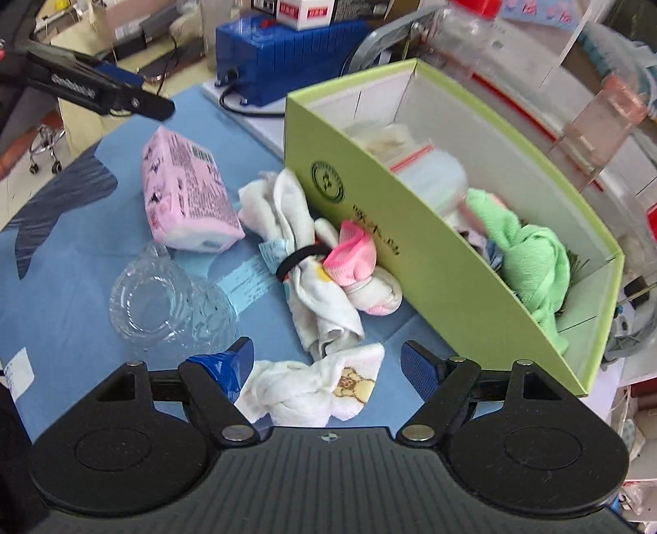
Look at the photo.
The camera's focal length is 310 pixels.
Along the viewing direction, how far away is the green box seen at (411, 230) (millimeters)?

~178 mm

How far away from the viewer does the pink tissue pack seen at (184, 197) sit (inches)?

~7.2 in

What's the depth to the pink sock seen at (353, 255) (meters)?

~0.200 m

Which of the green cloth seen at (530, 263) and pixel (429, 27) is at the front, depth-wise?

the green cloth seen at (530, 263)

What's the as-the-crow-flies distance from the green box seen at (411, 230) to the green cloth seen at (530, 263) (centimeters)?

~10.9 cm

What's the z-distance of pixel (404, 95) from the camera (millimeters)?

~276 mm

